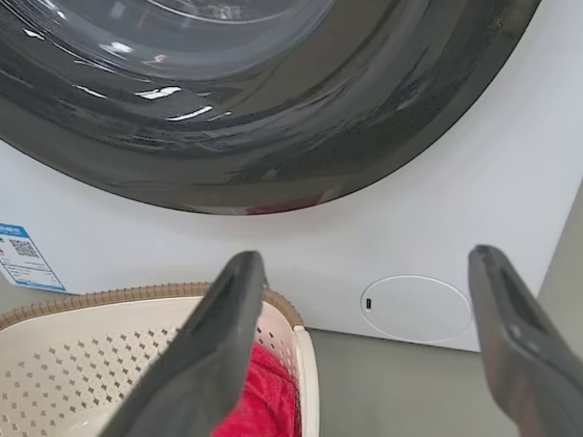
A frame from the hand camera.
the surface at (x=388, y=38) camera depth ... 26.2 centimetres.
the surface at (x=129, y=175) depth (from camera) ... 39.2 centimetres.
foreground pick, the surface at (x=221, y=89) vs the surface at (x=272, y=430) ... The surface at (x=221, y=89).
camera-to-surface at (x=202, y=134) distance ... 35.3 centimetres.
